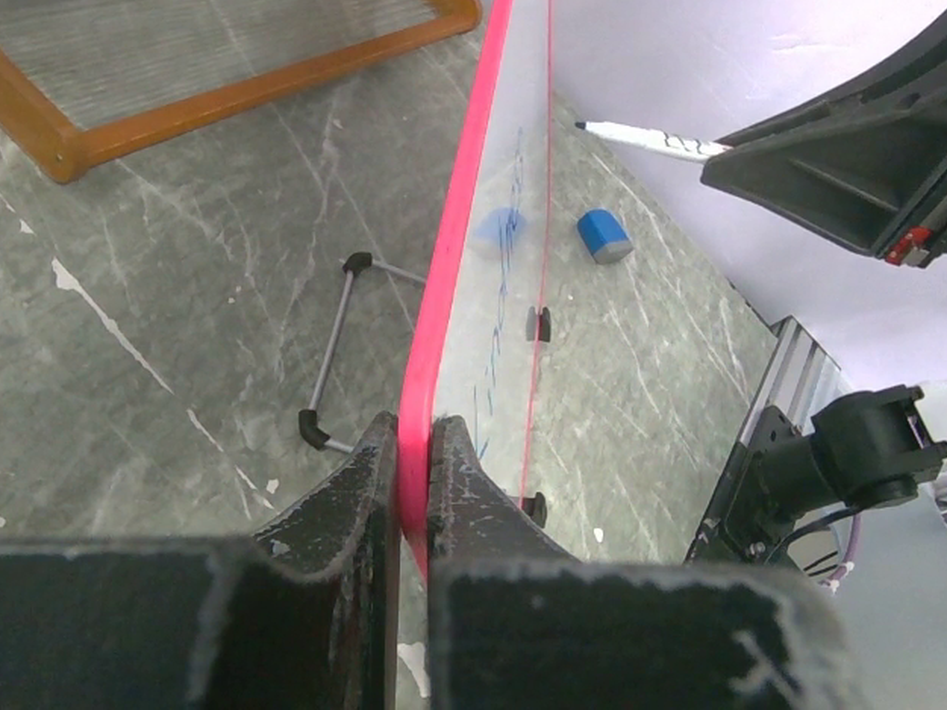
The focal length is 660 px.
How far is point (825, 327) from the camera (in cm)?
80.1
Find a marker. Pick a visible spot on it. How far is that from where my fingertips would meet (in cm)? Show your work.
Where the fingertips would meet: pixel (422, 427), depth: about 14.9 cm
Marker: pixel (662, 143), depth: about 30.0 cm
Forward = object depth - fingertip depth = 30.0 - 14.9 = 15.1 cm
Right of the fingertips: about 10.4 cm
Down from the fingertips: about -11.3 cm
Straight-line distance = sqrt(forward^2 + right^2 + down^2) = sqrt(15.1^2 + 10.4^2 + (-11.3)^2) = 21.5 cm
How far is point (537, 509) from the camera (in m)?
0.417
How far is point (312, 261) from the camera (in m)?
0.459
